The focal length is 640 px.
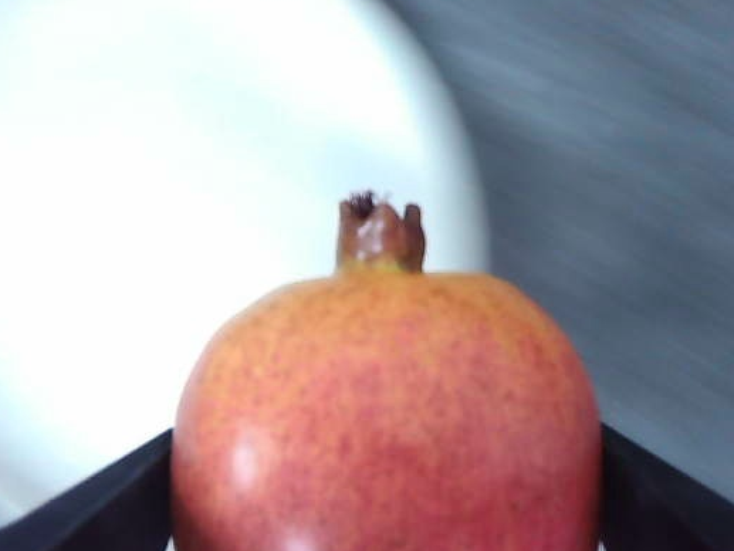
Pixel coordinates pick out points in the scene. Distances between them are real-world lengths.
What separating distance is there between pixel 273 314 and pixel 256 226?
4.62 inches

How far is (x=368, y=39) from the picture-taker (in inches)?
7.40

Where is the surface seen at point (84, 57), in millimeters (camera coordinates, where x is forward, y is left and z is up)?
(226, 97, 75)

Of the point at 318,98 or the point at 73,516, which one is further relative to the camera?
the point at 318,98

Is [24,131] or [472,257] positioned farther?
[24,131]

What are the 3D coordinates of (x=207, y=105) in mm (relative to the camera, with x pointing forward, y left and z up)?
(219, 53, 57)

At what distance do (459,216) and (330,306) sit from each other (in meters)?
0.09

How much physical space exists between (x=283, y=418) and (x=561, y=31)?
160 millimetres

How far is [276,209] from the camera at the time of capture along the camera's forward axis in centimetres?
21.5

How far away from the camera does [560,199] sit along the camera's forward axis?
0.20m

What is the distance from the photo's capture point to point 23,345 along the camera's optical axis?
232 millimetres

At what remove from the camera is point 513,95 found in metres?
0.20

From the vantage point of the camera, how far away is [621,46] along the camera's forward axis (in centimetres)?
19.5

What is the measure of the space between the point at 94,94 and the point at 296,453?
18.5 centimetres

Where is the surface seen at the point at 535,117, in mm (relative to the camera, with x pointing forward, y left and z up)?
(200, -52, 49)

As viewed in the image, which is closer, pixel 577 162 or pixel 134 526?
pixel 134 526

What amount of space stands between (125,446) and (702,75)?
222mm

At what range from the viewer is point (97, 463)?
0.744 feet

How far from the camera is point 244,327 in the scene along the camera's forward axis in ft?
0.34

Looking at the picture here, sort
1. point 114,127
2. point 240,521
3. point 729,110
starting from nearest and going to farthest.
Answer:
1. point 240,521
2. point 729,110
3. point 114,127

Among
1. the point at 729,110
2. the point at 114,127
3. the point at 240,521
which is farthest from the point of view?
the point at 114,127

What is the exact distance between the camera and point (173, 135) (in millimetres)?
222

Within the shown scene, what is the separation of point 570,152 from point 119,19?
0.15 meters
